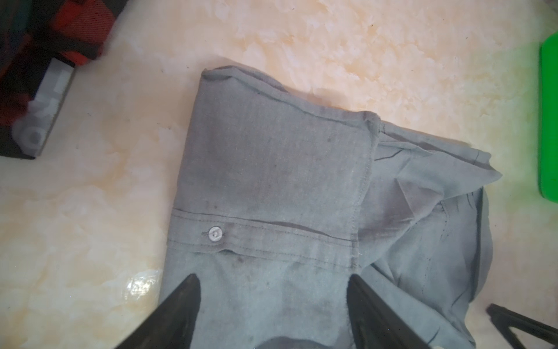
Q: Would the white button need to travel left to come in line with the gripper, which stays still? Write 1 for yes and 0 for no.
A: 0
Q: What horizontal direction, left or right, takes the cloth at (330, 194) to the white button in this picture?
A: left
